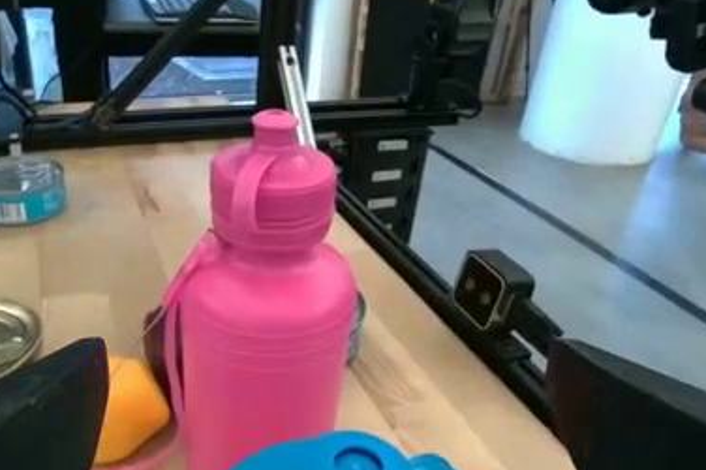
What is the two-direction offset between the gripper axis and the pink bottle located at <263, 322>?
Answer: left by 1.1cm, down by 4.4cm
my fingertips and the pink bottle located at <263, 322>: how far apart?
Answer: 11.7cm
